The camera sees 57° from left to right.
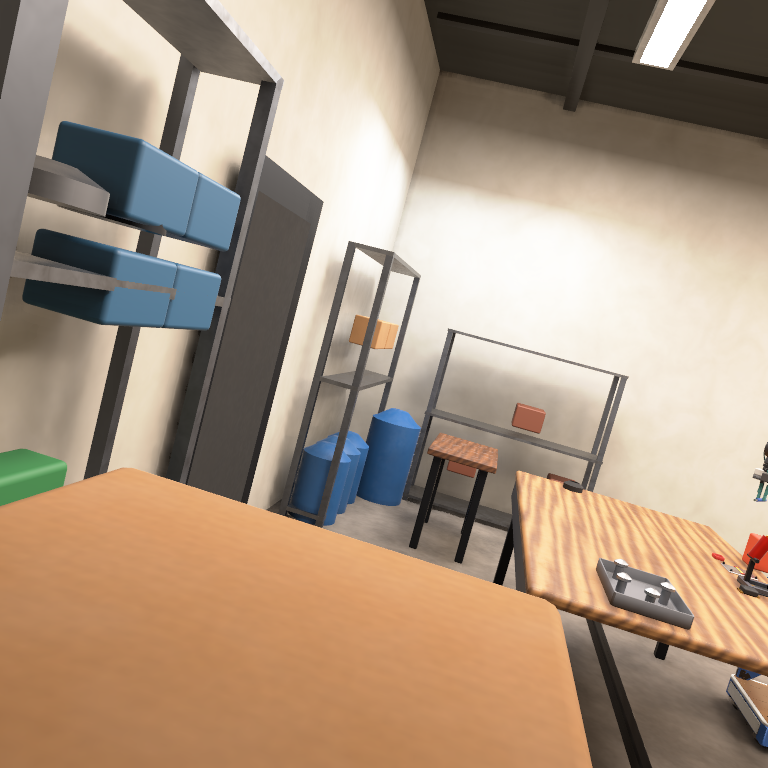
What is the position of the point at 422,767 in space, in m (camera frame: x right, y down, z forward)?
(0.011, 0.109, 0.200)

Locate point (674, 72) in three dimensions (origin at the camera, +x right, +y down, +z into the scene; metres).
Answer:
(2.291, -2.457, 5.545)

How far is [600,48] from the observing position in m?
5.399

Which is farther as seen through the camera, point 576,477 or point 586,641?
point 576,477

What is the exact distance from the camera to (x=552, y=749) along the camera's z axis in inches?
8.94

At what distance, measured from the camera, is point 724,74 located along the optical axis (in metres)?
5.262

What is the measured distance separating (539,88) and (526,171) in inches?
29.98

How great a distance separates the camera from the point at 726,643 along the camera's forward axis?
87.67 inches

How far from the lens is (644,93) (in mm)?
6098

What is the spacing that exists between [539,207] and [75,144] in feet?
18.755

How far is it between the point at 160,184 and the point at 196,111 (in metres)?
1.073

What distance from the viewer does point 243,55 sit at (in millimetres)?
1976

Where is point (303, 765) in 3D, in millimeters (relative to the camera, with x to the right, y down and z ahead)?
(-21, 102, 187)

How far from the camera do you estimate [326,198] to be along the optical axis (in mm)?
4429

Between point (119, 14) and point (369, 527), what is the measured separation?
3.972 m

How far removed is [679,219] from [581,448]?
2326 millimetres

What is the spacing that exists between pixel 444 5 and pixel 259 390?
358.6 centimetres

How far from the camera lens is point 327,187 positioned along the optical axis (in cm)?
438.7

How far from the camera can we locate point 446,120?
684.8cm

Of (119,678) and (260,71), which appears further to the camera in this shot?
(260,71)

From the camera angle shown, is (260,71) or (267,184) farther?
(267,184)

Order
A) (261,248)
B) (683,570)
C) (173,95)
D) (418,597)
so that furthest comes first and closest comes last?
1. (261,248)
2. (683,570)
3. (173,95)
4. (418,597)

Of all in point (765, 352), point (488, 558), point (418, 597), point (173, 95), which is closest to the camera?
point (418, 597)
